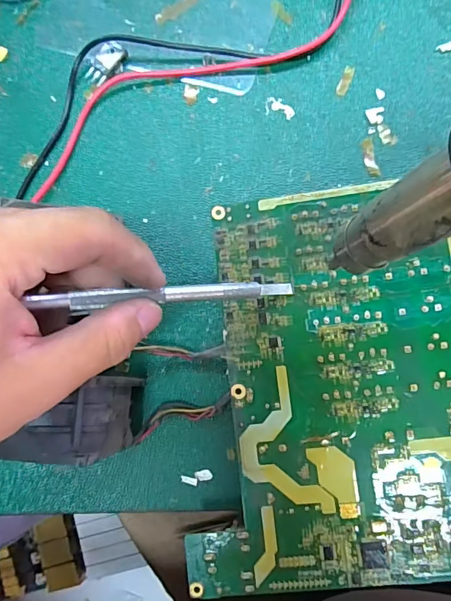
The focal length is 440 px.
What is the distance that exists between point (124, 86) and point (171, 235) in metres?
0.106

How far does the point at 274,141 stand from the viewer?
284 millimetres

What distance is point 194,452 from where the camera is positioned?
0.825ft

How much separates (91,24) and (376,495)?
0.340m

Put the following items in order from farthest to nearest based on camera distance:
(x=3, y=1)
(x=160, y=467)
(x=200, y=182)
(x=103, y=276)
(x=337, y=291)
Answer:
1. (x=3, y=1)
2. (x=200, y=182)
3. (x=160, y=467)
4. (x=337, y=291)
5. (x=103, y=276)

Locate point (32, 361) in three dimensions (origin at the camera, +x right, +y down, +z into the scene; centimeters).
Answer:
(-6.7, 2.2, 15.2)

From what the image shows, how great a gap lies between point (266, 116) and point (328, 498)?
0.747ft

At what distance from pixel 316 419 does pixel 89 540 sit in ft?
2.383

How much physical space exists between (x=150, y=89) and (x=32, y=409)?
228 millimetres

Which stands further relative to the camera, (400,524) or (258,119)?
(258,119)

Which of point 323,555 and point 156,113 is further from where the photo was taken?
point 156,113

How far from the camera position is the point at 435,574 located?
0.196m

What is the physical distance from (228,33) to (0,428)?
276mm

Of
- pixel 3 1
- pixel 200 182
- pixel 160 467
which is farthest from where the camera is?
pixel 3 1

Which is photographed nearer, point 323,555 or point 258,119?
point 323,555

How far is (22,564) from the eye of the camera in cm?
78.5

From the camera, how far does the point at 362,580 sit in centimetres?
19.9

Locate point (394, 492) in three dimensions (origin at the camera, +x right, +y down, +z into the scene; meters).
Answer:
(0.081, 0.093, 0.205)

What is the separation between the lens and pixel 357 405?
0.215 meters

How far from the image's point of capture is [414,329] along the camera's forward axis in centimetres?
21.8

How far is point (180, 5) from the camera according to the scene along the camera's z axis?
0.310 m

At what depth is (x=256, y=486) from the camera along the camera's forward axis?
213 millimetres

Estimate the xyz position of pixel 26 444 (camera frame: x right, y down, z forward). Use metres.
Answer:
(-0.083, 0.060, 0.179)
